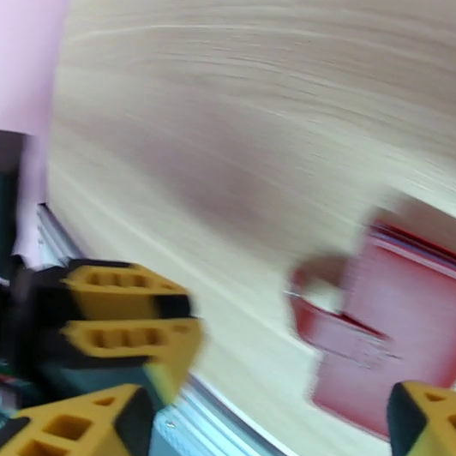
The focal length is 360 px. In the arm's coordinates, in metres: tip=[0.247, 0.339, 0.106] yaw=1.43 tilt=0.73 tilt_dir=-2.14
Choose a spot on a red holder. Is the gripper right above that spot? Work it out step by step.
Red holder: at (421, 303)
Where the gripper would land: (387, 307)
Error right in the picture ≈ 0.016 m
Error up in the picture ≈ 0.004 m
Picture right, in the arm's axes = (cos(yaw), sin(yaw)) = (cos(1.43), sin(1.43)) = (0.140, 0.990)
Picture up, in the arm's axes = (-sin(yaw), cos(yaw)) = (-0.990, 0.140)
Move = error right × picture right + error up × picture up = 0.016 × (0.140, 0.990) + 0.004 × (-0.990, 0.140) = (-0.002, 0.016) m
Target = tip + move = (0.247, 0.339) + (-0.002, 0.016) = (0.245, 0.355) m
Length of the move = √((-0.002)² + 0.016²) = 0.016 m
Lined up (within 0.02 m)? 0.016 < 0.02, so yes
